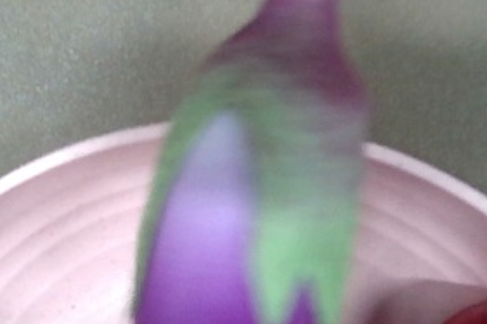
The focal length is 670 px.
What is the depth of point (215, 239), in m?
0.113
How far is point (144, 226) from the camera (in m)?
0.122
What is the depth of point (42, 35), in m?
0.170
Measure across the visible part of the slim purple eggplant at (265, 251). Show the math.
Actual size: about 3.9 cm
Edge pixels: (140, 232), (349, 264)
Size in pixels = sqrt((349 - 140)^2 + (264 - 232)^2) = 211 px
